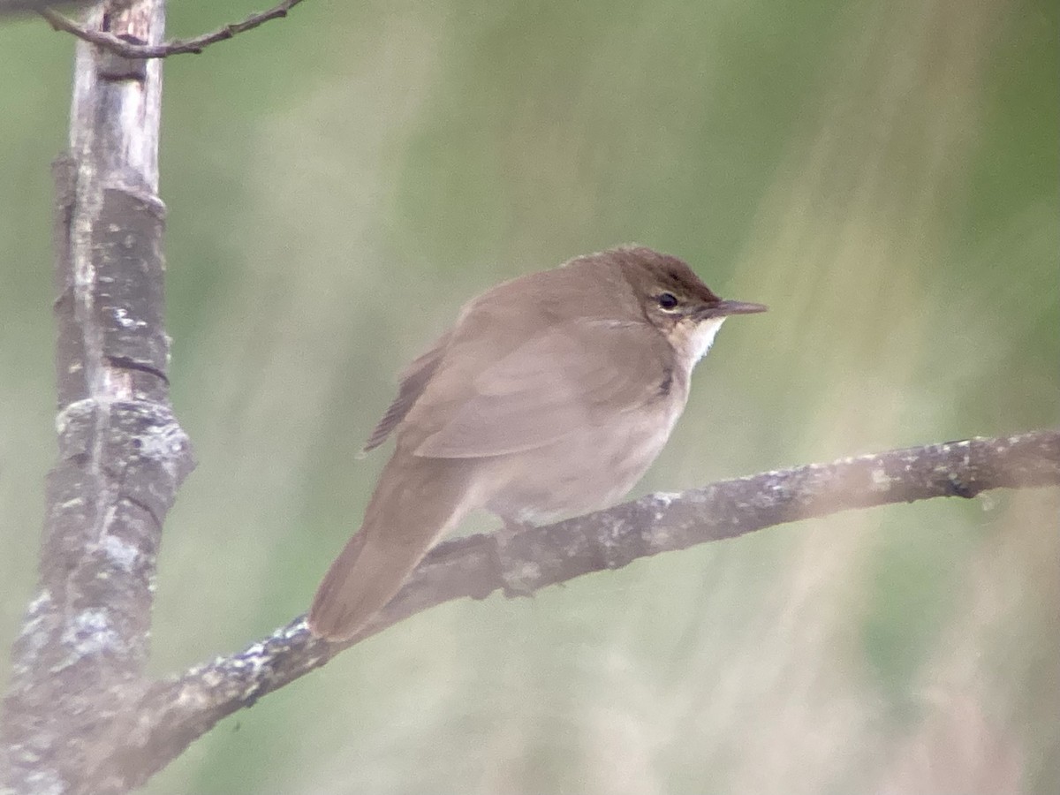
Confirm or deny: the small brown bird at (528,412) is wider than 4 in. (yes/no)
no

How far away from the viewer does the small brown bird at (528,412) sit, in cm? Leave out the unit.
39.4

